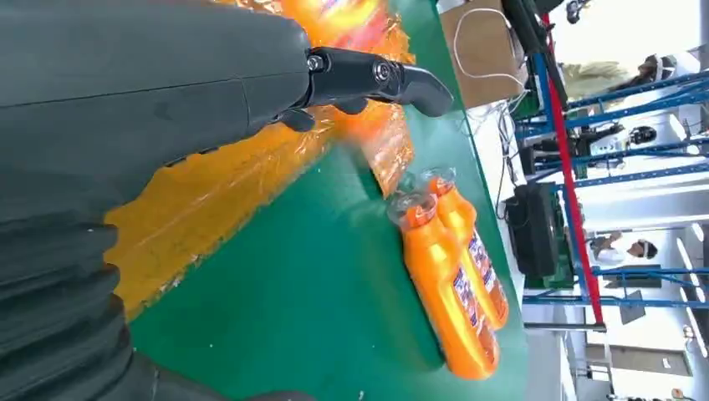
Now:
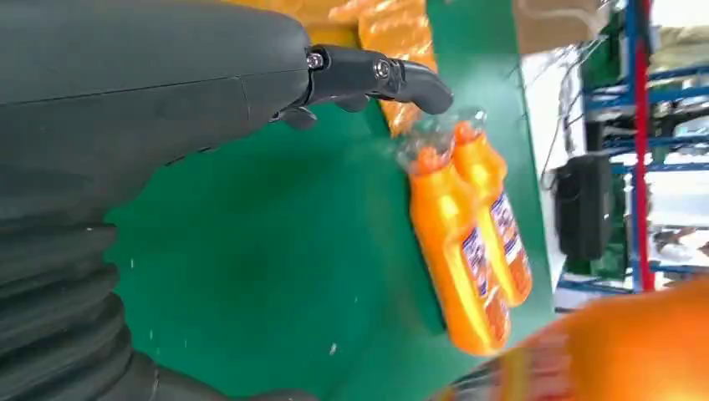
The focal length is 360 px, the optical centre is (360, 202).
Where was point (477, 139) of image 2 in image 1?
[451, 190]
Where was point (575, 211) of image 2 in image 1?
[528, 235]
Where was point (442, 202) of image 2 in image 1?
[433, 250]
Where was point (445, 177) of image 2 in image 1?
[432, 228]
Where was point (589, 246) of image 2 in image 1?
[544, 266]
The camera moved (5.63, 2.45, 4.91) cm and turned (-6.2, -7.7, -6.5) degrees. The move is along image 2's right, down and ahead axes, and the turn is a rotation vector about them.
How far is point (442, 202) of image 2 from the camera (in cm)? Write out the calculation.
In image 1: (433, 250)
Lens distortion: small
Without the rotation = (433, 250) rotated by (6.2, 7.7, 6.5) degrees = (480, 223)
Disparity in x = 480 - 442 = 38 px
Pixels from centre = 480 - 360 = 120 px
Depth = (focal length * move right - pixels from centre * move ahead) / disparity = (360 * 5.63 - 120 * 4.91) / 38 = (2026.8 - 589.2) / 38 = 1437.6 / 38 = 37.8 cm
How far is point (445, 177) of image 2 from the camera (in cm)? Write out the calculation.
In image 1: (432, 228)
Lens distortion: small
Without the rotation = (432, 228) rotated by (6.2, 7.7, 6.5) degrees = (482, 200)
Disparity in x = 482 - 445 = 37 px
Pixels from centre = 482 - 360 = 122 px
Depth = (focal length * move right - pixels from centre * move ahead) / disparity = (360 * 5.63 - 122 * 4.91) / 37 = (2026.8 - 599.02) / 37 = 1427.78 / 37 = 38.6 cm
